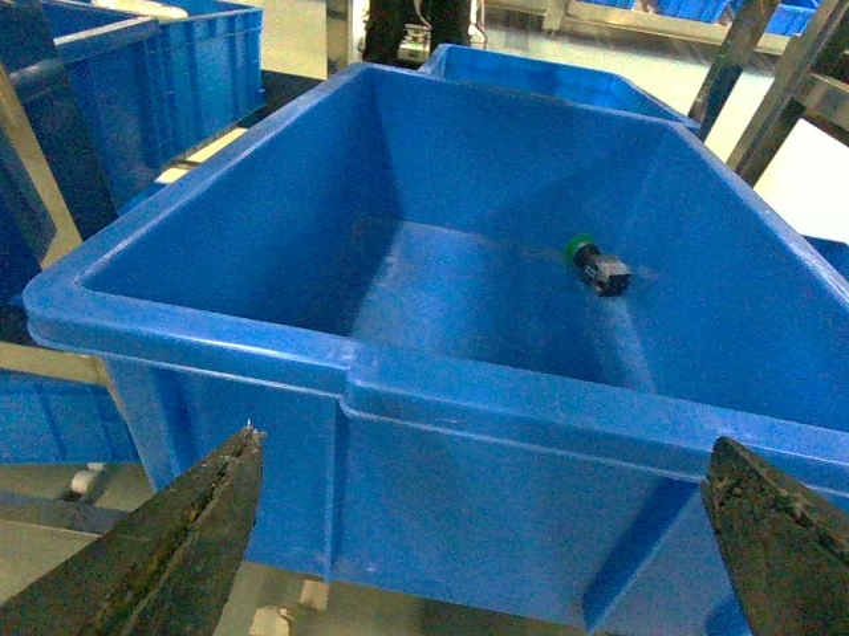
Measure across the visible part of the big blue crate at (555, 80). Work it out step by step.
Real size ≈ 34.8 cm
Edge pixels: (432, 55), (667, 104)
Size in pixels = √((667 - 432)² + (104 - 55)²) = 240 px
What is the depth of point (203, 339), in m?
0.170
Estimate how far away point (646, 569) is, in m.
0.221
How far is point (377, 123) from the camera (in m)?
0.584
